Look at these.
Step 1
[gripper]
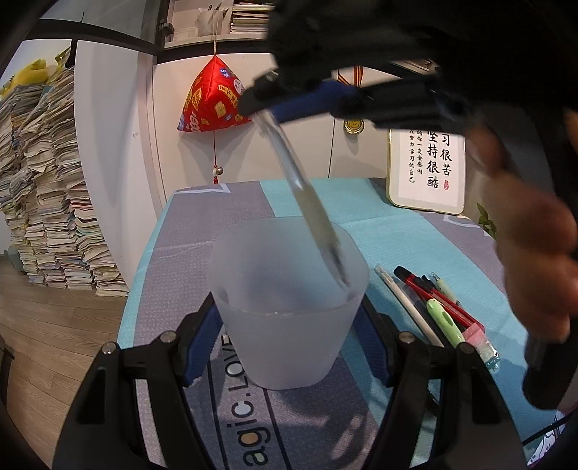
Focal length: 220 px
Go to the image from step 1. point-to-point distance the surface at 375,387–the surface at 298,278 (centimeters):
10
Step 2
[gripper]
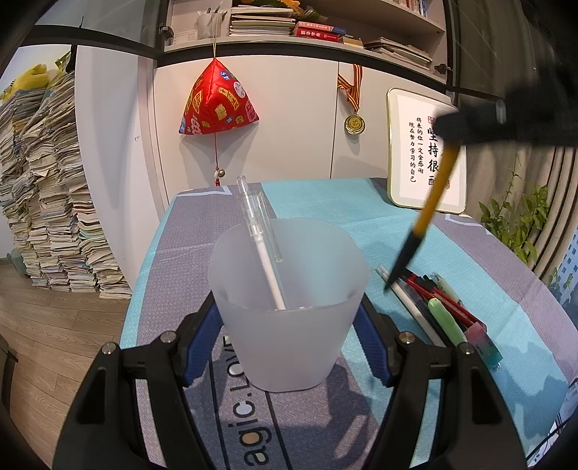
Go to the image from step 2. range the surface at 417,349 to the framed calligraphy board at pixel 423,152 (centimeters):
40
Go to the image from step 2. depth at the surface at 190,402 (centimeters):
11
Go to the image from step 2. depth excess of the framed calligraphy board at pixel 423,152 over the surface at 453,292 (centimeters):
16
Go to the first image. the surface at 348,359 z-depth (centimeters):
15
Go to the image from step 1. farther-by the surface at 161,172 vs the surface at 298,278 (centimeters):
42
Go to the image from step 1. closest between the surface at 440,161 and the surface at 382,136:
surface at 440,161
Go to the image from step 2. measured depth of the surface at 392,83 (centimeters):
54
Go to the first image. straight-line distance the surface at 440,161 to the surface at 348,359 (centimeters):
40
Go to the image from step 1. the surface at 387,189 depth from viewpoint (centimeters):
37
